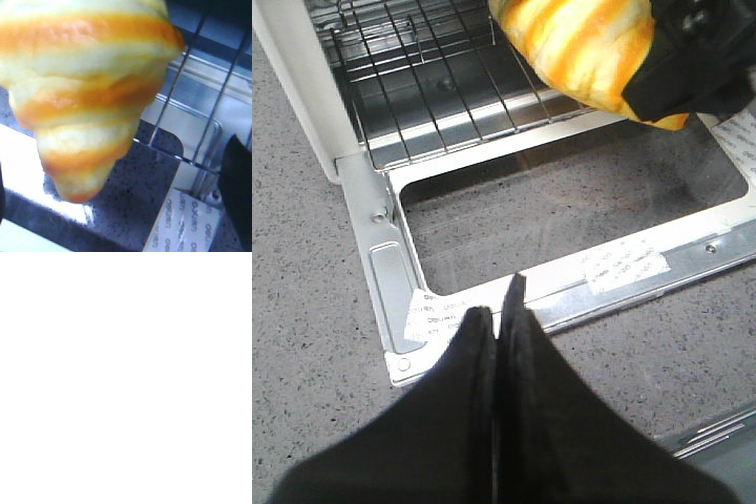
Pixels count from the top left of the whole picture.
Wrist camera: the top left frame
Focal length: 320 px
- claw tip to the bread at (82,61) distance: 42mm
